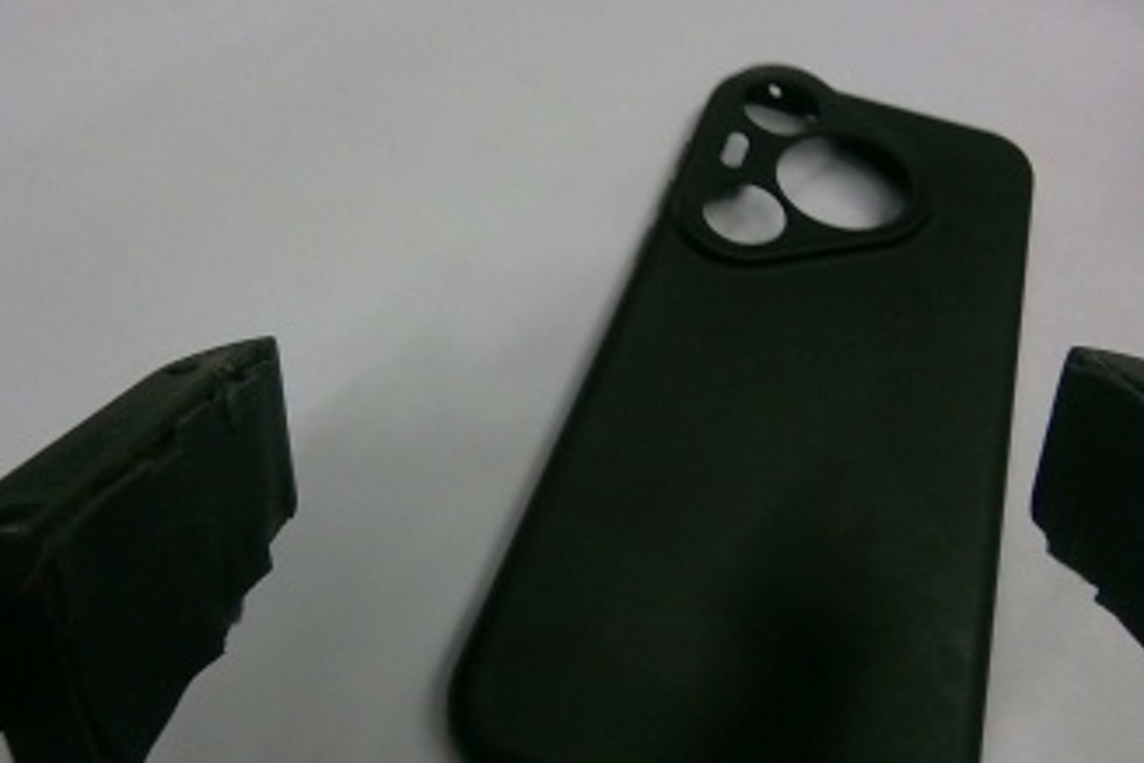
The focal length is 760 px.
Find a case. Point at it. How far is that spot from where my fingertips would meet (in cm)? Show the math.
Where the fingertips would meet: at (660, 387), depth ≈ 11.2 cm
Case: at (802, 432), depth ≈ 13.4 cm
Ahead = object depth - fingertip depth = 13.4 - 11.2 = 2.2 cm
Right of the fingertips ≈ 2.7 cm
Down from the fingertips ≈ 0.9 cm
Distance = √(ahead² + right² + down²) = √(2.2² + 2.7² + 0.9²) = 3.6 cm
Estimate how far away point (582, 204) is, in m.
0.173
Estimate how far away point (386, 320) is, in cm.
15.5
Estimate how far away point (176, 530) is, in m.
0.069
